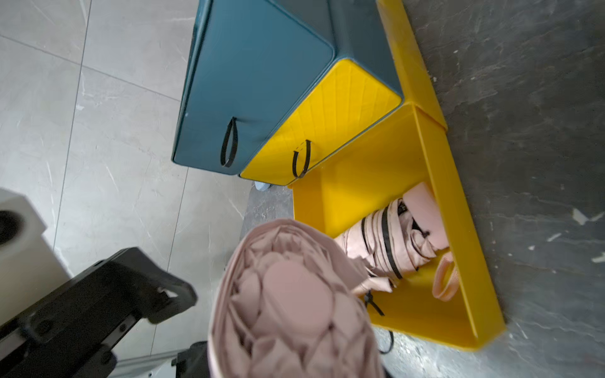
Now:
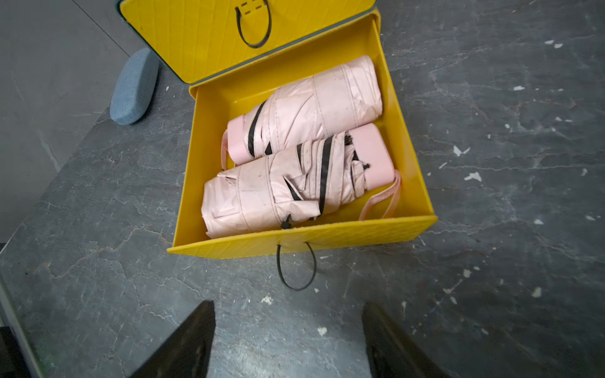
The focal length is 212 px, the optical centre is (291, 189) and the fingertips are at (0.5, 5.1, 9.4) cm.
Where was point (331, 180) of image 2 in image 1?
[396, 254]
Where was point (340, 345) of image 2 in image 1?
out of view
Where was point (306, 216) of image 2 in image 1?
[381, 288]
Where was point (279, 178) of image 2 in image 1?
[354, 259]
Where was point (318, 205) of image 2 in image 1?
[389, 280]
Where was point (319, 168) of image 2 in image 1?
[383, 244]
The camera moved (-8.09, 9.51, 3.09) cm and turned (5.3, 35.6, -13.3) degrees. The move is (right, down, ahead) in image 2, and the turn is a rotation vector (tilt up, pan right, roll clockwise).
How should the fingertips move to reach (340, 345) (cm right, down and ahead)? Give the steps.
In image 1: out of view, so can't triangulate
Depth: about 16.1 cm
Right of the camera: about 3.7 cm
Down from the camera: about 11.1 cm
From the fingertips = (right, down, depth) - fingertips = (3.7, 11.1, 16.1) - (0.5, 5.1, 9.4) = (3.2, 6.0, 6.7) cm
Between the fingers? no
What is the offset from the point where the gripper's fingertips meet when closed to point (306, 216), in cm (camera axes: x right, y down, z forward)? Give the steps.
In image 1: (381, 288)
Lens distortion: small
Corrected for the turn = (381, 288) rotated by (-5.3, -35.6, 13.3) degrees = (217, 313)
Disparity in y = 313 - 216 = 97 px
Pixels from centre = 313 - 189 = 124 px
Depth = (focal length * move down - pixels from centre * move ahead) / disparity = (212 * 9.51 - 124 * 3.09) / 97 = (2016.12 - 383.16) / 97 = 1632.96 / 97 = 16.8 cm
Right of the camera: about 1.2 cm
Down from the camera: about 2.0 cm
From the fingertips = (right, down, depth) - fingertips = (1.2, 2.0, 16.8) - (0.5, 5.1, 9.4) = (0.7, -3.1, 7.4) cm
Between the fingers? no
